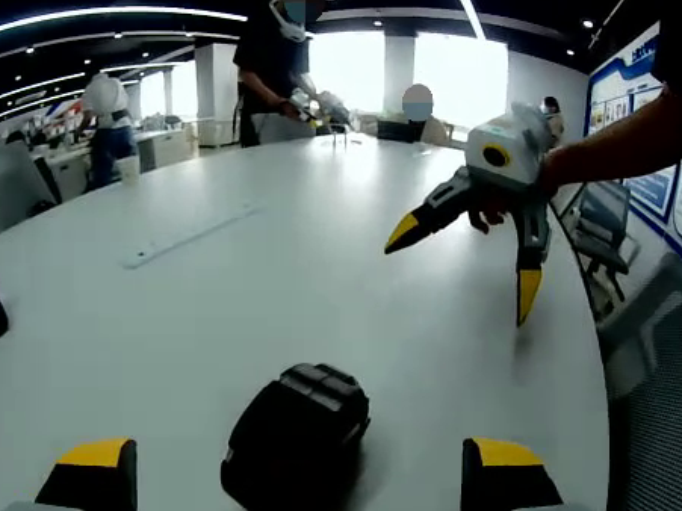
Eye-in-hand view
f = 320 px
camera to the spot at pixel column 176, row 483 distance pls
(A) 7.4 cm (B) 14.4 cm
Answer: (B)
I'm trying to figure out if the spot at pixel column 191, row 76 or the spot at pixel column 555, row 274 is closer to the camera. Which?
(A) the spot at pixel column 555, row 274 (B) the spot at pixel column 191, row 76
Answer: (A)
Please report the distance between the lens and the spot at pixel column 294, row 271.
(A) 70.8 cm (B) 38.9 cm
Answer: (B)
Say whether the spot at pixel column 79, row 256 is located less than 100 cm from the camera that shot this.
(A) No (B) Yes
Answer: (B)
